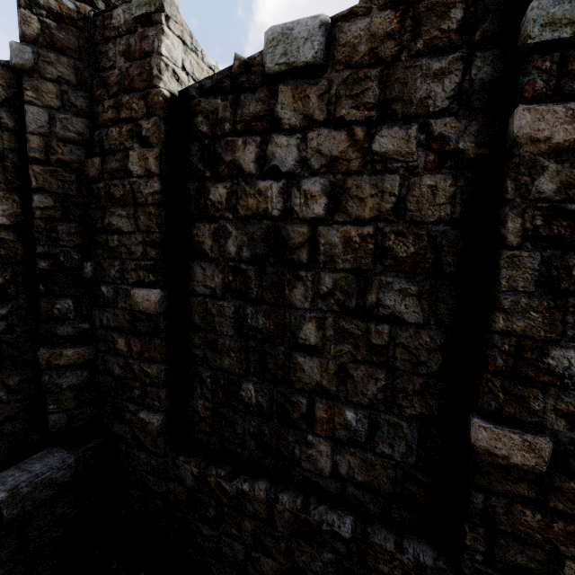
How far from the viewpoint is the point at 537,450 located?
7.02ft

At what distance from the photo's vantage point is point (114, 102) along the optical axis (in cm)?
354

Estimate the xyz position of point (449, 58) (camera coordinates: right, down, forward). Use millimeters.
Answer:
(1380, -1946, 2447)

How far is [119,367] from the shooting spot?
4.00 metres

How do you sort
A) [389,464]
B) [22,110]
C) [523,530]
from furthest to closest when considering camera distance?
1. [22,110]
2. [389,464]
3. [523,530]

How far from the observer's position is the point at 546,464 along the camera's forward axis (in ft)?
6.98

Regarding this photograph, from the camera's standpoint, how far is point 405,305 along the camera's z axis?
2764mm

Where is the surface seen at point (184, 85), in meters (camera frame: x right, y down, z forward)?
(-1.29, -2.53, 3.61)

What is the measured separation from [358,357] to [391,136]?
2.16m

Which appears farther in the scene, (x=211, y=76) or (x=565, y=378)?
(x=211, y=76)

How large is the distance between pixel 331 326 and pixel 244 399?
1504 millimetres

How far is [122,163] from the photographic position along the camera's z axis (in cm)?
356

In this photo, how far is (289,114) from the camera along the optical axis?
3.01 meters

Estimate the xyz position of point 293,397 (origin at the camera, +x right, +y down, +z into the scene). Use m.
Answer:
(0.07, 1.28, 3.33)

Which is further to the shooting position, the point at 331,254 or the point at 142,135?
the point at 142,135

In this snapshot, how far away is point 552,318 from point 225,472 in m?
3.76

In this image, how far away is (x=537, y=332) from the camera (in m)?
2.12

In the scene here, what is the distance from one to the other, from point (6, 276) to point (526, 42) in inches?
228

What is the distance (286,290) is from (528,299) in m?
2.10

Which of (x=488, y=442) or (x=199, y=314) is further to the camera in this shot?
(x=199, y=314)

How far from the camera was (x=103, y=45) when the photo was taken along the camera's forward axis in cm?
355

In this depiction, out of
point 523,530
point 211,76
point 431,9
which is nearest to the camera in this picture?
point 523,530

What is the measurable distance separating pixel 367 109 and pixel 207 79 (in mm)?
1944
